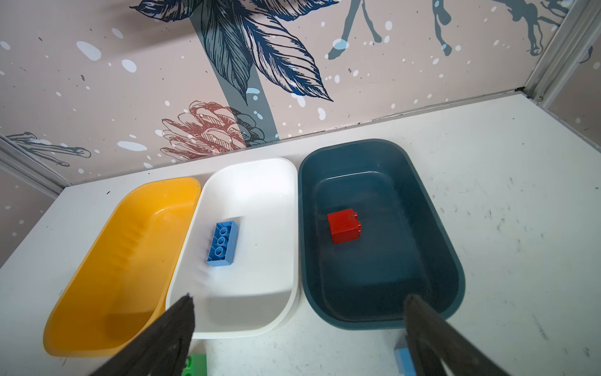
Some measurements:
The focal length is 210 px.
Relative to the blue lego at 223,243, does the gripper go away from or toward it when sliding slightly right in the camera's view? away from
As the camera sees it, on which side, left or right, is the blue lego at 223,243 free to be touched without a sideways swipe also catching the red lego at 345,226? left
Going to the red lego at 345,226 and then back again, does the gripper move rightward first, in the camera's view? yes
